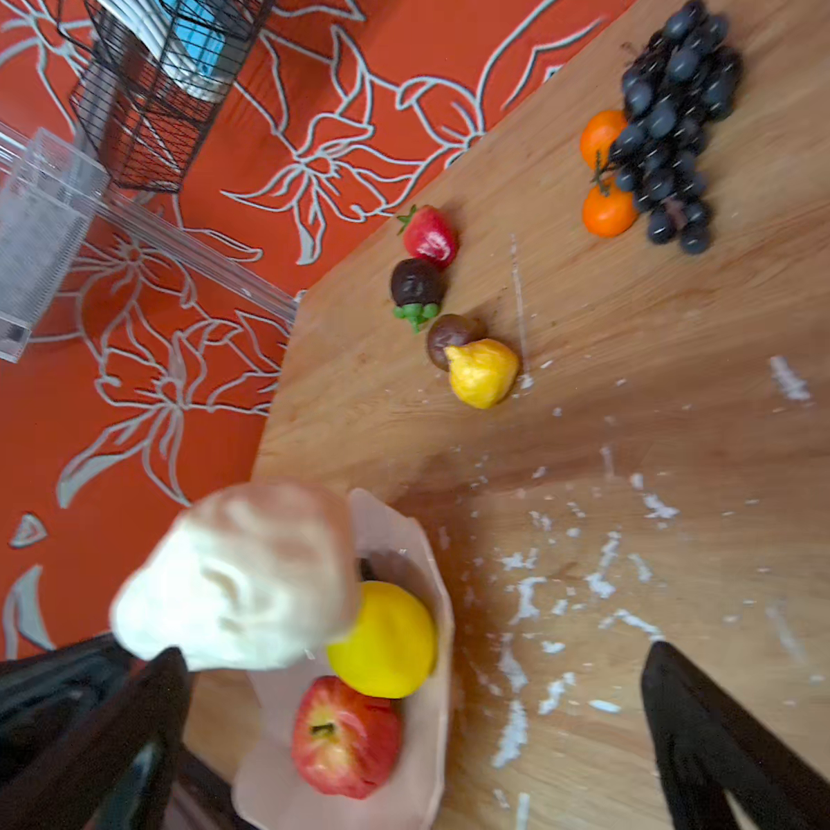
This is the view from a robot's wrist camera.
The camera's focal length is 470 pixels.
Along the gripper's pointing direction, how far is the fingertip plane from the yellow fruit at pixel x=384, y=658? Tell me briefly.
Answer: Around 5 inches to go.
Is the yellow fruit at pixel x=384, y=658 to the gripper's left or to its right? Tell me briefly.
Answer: Left!
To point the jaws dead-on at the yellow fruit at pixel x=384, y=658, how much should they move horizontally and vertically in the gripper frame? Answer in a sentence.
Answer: Go 1 inch to the left and 7 inches down.
